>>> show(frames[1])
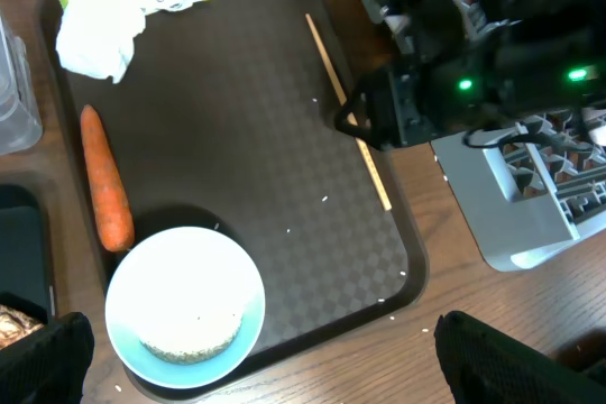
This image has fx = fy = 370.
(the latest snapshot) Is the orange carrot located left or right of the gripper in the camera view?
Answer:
Left
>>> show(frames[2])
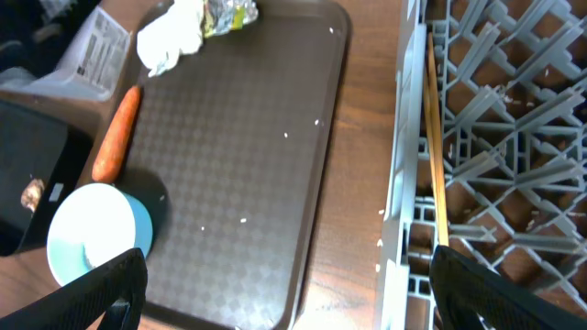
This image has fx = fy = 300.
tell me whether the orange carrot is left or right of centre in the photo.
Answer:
Left
